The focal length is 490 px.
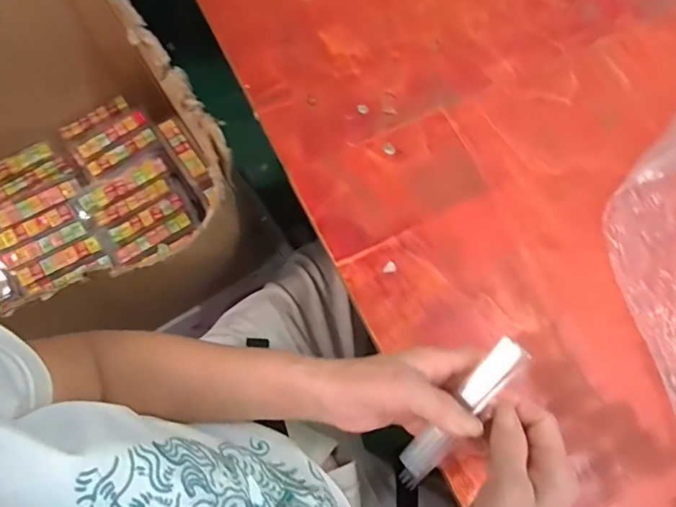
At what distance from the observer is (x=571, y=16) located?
58.8cm

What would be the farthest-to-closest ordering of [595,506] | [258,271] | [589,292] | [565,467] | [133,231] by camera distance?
1. [258,271]
2. [133,231]
3. [589,292]
4. [595,506]
5. [565,467]

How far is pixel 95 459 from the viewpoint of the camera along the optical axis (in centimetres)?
22.5

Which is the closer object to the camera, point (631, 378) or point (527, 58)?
point (631, 378)

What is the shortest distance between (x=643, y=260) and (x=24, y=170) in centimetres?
87.9

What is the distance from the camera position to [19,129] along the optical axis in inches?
32.68

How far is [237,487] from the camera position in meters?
0.28

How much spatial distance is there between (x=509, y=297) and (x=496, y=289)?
0.53 inches

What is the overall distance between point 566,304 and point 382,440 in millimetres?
249

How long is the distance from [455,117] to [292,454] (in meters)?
0.38

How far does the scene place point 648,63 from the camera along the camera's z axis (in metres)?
0.56

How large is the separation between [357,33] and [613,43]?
0.29 meters

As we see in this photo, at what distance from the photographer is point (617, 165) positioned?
1.637 feet

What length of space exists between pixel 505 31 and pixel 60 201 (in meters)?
0.70

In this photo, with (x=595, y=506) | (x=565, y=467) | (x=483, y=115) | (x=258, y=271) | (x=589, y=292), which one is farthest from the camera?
(x=258, y=271)

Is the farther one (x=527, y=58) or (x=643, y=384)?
(x=527, y=58)

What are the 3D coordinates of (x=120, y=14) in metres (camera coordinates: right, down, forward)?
(-0.295, -0.324, 0.668)

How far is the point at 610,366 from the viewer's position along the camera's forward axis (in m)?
0.44

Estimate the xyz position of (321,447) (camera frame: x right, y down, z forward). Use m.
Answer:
(-0.014, 0.164, 0.409)

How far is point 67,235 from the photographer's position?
2.502 ft

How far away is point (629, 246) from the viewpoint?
0.47 meters

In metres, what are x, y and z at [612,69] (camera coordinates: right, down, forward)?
(0.306, -0.205, 0.555)

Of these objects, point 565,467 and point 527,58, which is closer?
point 565,467
